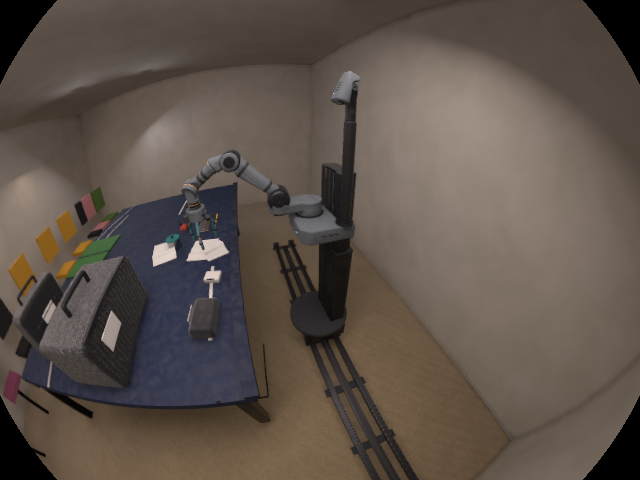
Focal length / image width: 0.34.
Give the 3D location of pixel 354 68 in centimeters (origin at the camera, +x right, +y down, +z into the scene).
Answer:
(39.2, -194.9, 187.2)

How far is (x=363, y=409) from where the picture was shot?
3.635ft

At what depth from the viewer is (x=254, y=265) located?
240.2cm

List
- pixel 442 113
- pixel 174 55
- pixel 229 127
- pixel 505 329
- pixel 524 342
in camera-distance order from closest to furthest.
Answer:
pixel 524 342 → pixel 505 329 → pixel 442 113 → pixel 174 55 → pixel 229 127

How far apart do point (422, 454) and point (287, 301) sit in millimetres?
1733

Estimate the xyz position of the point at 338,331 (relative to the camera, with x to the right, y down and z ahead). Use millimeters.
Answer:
(142, 704, 1544)

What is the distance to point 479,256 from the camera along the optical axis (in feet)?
3.609

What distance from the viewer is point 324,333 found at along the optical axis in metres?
1.401

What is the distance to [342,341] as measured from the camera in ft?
5.253

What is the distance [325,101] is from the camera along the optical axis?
2775mm

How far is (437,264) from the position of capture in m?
1.484

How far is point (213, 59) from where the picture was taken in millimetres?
1952

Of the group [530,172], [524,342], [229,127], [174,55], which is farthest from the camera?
[229,127]

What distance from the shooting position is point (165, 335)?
2.538 ft

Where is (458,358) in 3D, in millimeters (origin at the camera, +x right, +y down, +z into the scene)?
(1112, 952, 1287)

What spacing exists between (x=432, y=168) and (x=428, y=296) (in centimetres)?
103.9

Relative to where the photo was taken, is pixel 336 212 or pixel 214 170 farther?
pixel 336 212

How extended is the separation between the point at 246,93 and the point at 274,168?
148.8 cm

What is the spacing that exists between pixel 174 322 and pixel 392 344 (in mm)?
1567

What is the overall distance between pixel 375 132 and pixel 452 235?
1.248 meters

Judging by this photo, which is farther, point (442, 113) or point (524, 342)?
point (442, 113)

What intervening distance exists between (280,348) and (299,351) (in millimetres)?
154

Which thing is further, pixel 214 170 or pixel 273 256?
pixel 273 256
